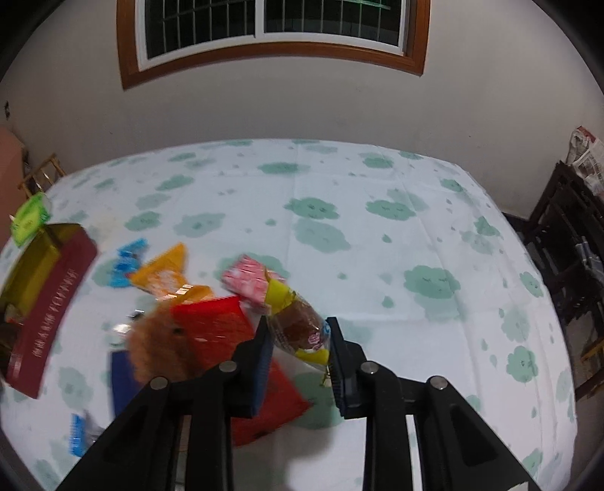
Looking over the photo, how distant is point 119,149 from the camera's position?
0.994 metres

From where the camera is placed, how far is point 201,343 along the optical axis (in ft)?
0.472

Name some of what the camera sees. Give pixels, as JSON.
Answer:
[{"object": "tin", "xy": [45, 286]}]

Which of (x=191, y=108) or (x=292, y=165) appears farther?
(x=191, y=108)

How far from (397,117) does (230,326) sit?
1192 millimetres

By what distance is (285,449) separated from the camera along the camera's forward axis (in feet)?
0.394

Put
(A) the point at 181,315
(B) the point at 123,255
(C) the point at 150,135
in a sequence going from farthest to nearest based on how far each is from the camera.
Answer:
1. (C) the point at 150,135
2. (B) the point at 123,255
3. (A) the point at 181,315

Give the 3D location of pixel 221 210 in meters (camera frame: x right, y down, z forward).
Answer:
(-0.097, -0.065, 0.282)

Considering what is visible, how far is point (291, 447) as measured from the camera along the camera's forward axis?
0.121m

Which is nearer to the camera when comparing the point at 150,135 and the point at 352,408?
the point at 352,408

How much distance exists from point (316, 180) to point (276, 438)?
32.3cm

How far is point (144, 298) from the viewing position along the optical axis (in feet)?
0.638

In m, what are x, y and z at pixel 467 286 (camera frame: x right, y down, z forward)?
(0.193, 0.029, 0.210)

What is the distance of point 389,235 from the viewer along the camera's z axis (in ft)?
0.847

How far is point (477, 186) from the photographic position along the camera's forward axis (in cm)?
38.3

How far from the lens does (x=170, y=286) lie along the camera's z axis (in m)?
0.172

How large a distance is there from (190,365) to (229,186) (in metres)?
0.264

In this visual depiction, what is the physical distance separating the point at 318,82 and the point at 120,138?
116.8 centimetres
